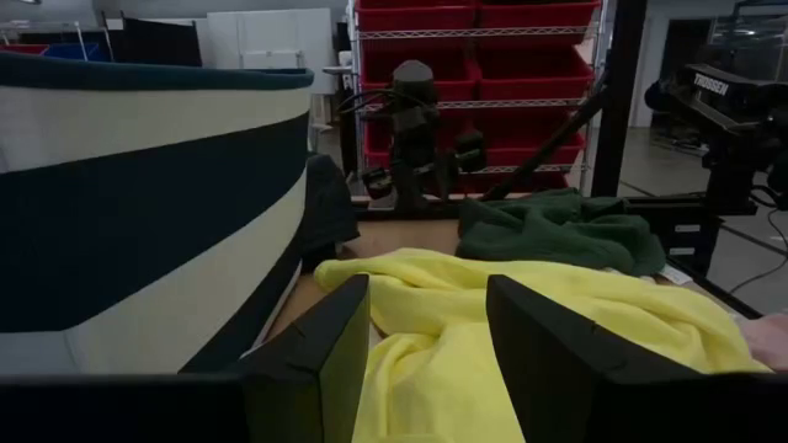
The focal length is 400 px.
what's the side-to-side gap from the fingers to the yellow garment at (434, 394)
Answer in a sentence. The side-to-side move that centers the gripper on the yellow garment at (434, 394) is 0.4 inches to the right.
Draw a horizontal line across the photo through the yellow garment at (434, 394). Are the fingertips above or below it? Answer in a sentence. In the photo, the fingertips are above the yellow garment at (434, 394).
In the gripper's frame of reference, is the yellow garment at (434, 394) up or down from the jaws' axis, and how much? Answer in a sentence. The TCP, moving up or down in the gripper's own frame to center on the yellow garment at (434, 394), needs to go 4.6 inches down.
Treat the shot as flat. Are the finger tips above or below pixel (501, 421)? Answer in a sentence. The finger tips appear above pixel (501, 421) in the shot.
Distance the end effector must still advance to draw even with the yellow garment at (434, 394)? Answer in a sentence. The along-axis distance from the fingertips to the yellow garment at (434, 394) works out to 3.5 inches.
